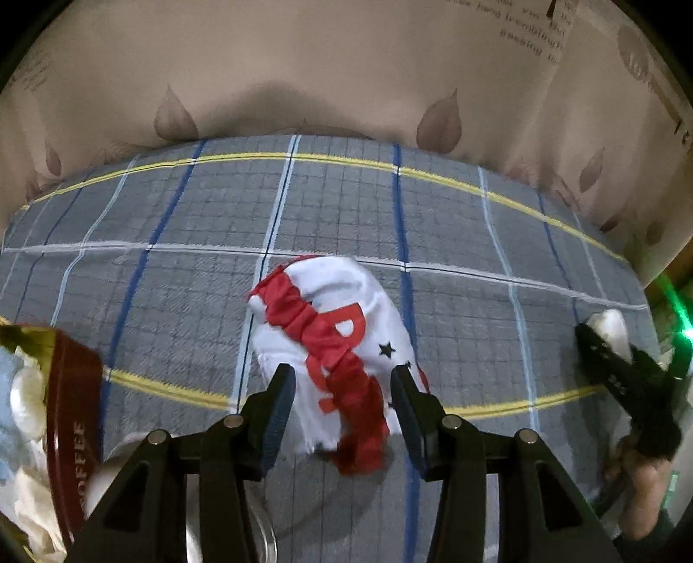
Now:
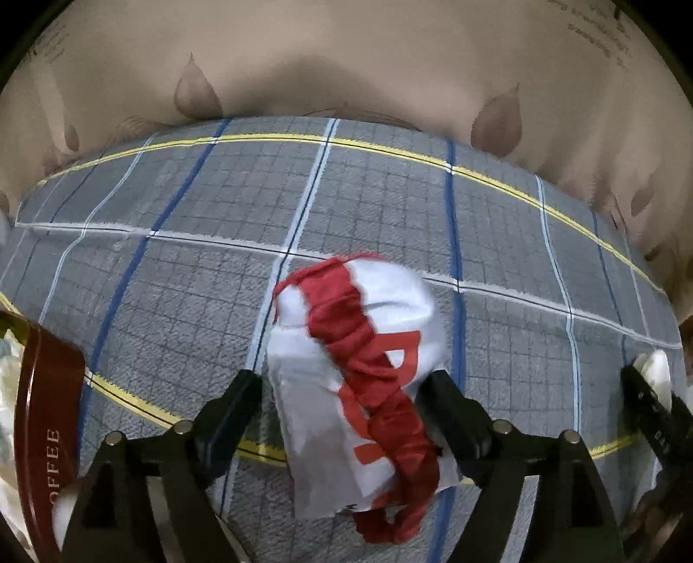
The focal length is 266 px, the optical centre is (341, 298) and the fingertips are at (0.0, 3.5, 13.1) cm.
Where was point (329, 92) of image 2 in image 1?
[291, 112]
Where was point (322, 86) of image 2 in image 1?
[284, 107]
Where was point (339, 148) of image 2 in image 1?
[301, 162]
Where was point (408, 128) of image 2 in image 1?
[360, 138]
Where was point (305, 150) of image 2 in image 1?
[273, 166]
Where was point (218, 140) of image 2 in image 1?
[197, 161]
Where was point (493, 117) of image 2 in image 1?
[434, 120]
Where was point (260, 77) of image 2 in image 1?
[230, 103]
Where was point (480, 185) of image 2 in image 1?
[424, 182]
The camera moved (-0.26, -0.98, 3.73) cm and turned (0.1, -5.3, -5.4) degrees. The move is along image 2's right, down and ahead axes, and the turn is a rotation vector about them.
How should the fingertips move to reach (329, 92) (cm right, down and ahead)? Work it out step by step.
Match in image 1: (291, 112)
Lens distortion: too large to triangulate
Depth ≈ 17.0 cm
Right of the camera ≈ -1.0 cm
Down from the camera ≈ -16.8 cm
From the fingertips = (right, down, depth) - fingertips = (-1.0, -16.8, 17.0) - (0.0, 3.5, 13.1) = (-1.0, -20.3, 3.9) cm
If I closed now, would that point be between the fingertips? no
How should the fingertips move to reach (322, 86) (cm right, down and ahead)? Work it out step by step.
Match in image 1: (284, 107)
Lens distortion: too large to triangulate
Depth ≈ 16.5 cm
Right of the camera ≈ -1.6 cm
Down from the camera ≈ -17.2 cm
From the fingertips = (right, down, depth) - fingertips = (-1.6, -17.2, 16.5) - (0.0, 3.5, 13.1) = (-1.6, -20.7, 3.4) cm
If I closed now, would that point be between the fingertips? no
